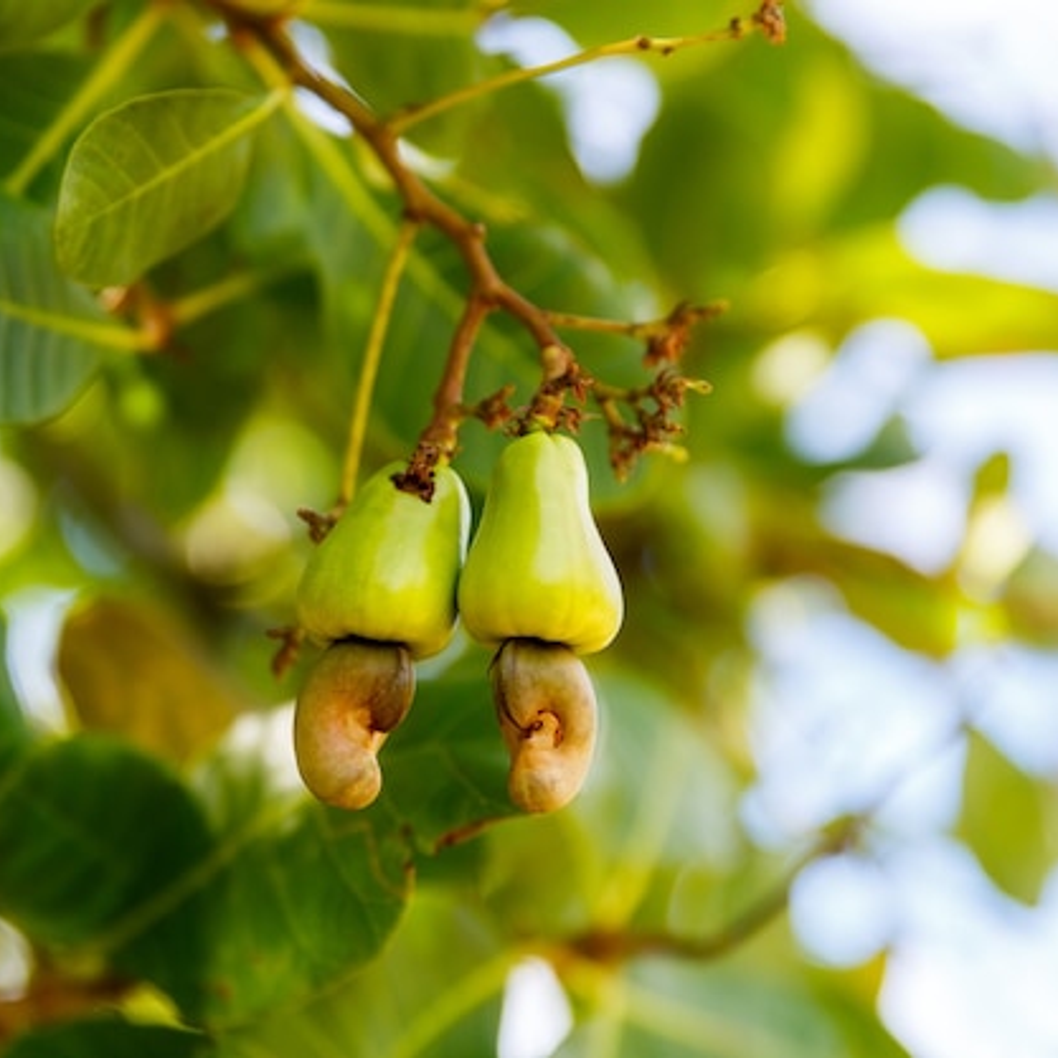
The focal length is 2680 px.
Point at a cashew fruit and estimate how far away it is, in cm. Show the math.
Location: (541, 554)
Edge pixels: (531, 435), (546, 640)
Apparent size = √((546 - 531)² + (640 - 435)²) = 206 px
True size ≈ 4.1 cm
Depth = focal length × true size / apparent size = 2680 × 4.1 / 206 = 53.3 cm
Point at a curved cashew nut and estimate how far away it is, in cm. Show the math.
Location: (351, 719)
Edge pixels: (326, 803), (374, 643)
Apparent size = √((374 - 326)² + (803 - 643)²) = 167 px
True size ≈ 3.3 cm
Depth = focal length × true size / apparent size = 2680 × 3.3 / 167 = 53.0 cm
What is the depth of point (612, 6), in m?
0.787
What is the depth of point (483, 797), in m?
0.620
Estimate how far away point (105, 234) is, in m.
0.604
